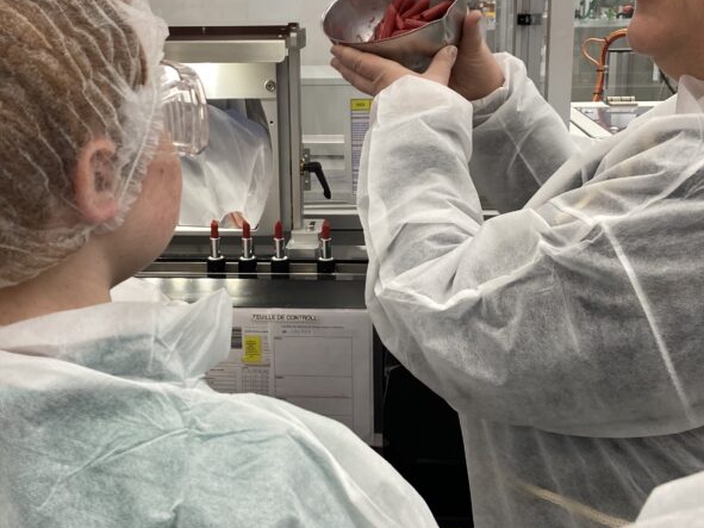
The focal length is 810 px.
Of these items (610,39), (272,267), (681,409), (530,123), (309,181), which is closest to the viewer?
(681,409)

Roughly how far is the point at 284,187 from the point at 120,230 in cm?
104

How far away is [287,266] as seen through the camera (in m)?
1.52

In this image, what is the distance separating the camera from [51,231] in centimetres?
57

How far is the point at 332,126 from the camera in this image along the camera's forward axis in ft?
7.28

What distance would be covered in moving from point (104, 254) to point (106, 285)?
29 millimetres

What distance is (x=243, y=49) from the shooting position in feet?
4.88

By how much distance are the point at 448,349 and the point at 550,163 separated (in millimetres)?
551

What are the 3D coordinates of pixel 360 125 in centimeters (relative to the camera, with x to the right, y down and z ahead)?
(2, -35, 203)

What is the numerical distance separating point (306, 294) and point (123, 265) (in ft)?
2.58

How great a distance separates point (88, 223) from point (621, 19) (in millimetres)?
3159

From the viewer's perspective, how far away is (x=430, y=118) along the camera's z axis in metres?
1.03

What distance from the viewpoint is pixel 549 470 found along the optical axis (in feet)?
3.21

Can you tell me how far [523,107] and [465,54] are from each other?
127 millimetres

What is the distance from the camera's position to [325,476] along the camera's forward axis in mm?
630

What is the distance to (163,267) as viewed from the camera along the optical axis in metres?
1.53

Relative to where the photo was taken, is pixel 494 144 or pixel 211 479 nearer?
pixel 211 479

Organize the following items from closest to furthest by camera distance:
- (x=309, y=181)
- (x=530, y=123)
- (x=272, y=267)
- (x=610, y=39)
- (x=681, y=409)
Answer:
(x=681, y=409) → (x=530, y=123) → (x=272, y=267) → (x=309, y=181) → (x=610, y=39)

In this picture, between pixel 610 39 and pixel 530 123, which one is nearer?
pixel 530 123

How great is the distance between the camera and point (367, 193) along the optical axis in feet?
3.45

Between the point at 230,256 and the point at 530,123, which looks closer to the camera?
the point at 530,123

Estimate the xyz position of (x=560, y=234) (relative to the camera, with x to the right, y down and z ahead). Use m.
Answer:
(0.21, -0.03, 0.83)

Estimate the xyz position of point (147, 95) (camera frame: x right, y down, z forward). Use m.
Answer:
(-0.15, -0.13, 0.60)
